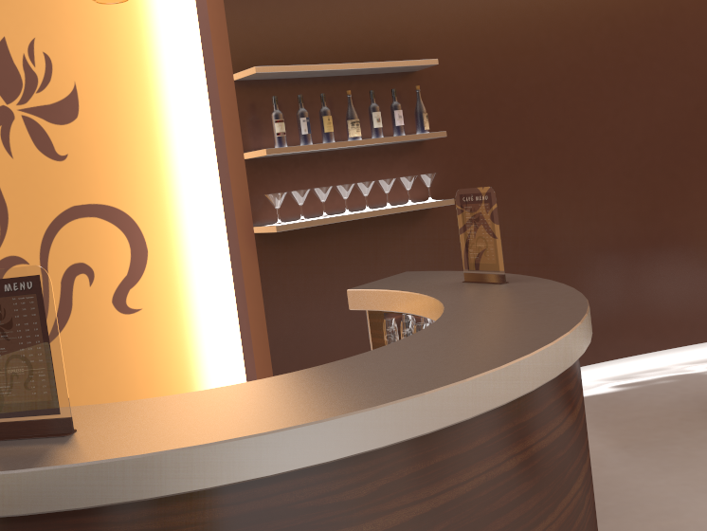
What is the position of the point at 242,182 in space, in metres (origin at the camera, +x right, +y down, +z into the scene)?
(-0.64, -0.48, 4.80)

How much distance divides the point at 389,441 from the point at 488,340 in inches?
25.1

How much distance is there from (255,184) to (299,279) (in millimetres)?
622

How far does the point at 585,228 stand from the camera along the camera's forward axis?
19.3 feet

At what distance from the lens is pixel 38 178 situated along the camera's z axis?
4691 mm

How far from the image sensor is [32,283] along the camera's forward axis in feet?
6.63

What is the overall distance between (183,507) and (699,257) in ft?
16.9

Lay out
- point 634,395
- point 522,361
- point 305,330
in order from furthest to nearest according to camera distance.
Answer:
point 634,395 > point 305,330 > point 522,361

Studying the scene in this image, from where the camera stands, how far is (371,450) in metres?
1.95

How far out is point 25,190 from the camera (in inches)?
183

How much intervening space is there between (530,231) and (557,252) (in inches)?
10.4

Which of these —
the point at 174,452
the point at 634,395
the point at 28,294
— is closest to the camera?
the point at 174,452

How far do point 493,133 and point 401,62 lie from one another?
3.10 ft

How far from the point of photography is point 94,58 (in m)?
4.92

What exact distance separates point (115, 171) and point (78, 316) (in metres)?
0.88

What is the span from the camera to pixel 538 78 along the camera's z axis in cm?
569

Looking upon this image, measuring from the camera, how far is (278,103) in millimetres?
4855

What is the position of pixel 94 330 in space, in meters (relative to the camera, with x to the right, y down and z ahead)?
(-1.51, 0.38, 4.92)

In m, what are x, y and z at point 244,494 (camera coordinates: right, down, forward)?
(-0.24, 0.51, 1.90)

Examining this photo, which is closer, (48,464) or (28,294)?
(48,464)

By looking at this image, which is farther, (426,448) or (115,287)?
(115,287)

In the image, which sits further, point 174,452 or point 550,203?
point 550,203

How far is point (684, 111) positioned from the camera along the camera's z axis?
6.00 meters
